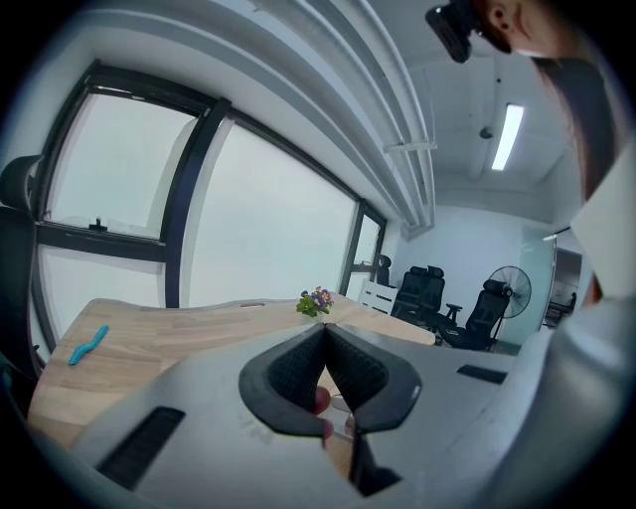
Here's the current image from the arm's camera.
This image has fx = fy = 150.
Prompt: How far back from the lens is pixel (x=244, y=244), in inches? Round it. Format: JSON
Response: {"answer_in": 38}

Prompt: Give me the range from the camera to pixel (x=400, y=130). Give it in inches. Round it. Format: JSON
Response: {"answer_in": 34}

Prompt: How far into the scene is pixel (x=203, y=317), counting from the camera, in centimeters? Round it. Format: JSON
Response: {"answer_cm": 43}

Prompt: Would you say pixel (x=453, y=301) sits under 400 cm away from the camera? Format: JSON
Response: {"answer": true}

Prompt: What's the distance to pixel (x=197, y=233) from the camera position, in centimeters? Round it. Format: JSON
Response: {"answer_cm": 72}

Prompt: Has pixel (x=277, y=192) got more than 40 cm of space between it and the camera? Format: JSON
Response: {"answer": true}

